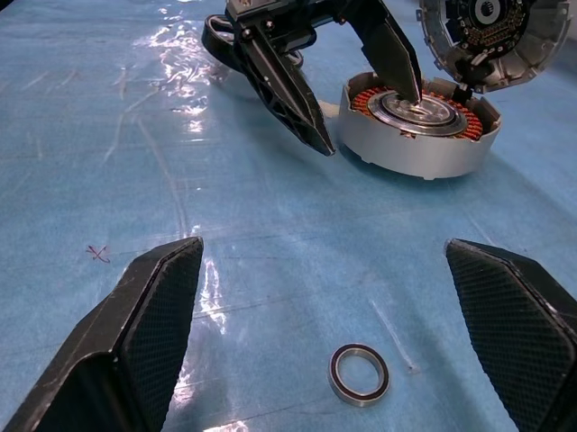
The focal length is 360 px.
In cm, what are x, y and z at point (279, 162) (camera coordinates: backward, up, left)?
(-21.1, 3.2, 0.3)

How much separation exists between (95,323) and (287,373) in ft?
0.258

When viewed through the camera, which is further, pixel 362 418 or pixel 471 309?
pixel 362 418

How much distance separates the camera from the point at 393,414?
115 millimetres

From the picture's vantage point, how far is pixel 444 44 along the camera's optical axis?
0.222 m

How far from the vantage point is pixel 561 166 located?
238 mm

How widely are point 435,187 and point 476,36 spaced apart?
9.2cm

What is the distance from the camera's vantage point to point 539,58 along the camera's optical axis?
181mm

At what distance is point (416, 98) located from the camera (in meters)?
0.213

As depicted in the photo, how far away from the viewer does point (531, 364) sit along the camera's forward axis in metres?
0.067

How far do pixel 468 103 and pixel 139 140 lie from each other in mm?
206

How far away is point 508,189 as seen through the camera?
0.212 meters

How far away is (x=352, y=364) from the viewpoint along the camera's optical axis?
126 mm

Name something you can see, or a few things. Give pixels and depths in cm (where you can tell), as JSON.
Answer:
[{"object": "tiny black O-ring", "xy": [360, 373]}, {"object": "lid", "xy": [490, 35], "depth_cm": 19.8}]

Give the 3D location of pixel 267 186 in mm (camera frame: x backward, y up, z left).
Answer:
(-195, 17, 10)

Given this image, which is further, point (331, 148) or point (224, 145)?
point (224, 145)

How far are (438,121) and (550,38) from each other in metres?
0.061

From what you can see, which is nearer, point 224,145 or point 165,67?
point 224,145
